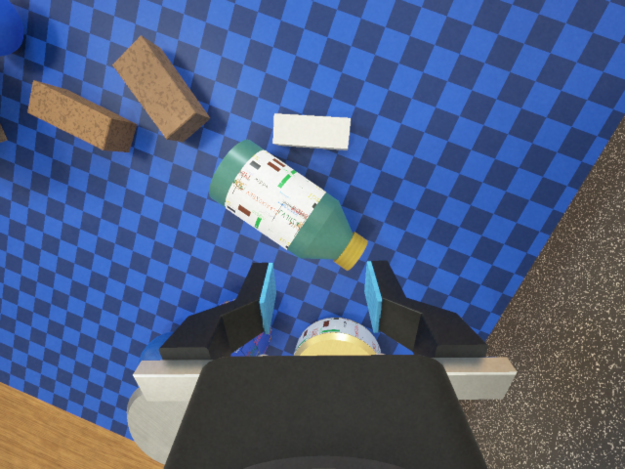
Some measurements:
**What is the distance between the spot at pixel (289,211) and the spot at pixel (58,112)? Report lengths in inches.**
8.6

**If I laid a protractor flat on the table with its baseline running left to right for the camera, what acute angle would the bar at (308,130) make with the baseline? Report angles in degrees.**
4

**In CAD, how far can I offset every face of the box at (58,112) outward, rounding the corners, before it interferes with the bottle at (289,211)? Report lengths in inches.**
4.1

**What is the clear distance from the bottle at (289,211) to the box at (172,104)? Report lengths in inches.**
1.9

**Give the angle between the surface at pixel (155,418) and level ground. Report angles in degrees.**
0

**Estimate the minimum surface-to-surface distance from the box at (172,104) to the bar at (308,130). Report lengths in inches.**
2.5

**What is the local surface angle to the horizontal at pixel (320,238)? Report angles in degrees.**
31

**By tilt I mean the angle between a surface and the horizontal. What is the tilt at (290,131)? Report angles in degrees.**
0

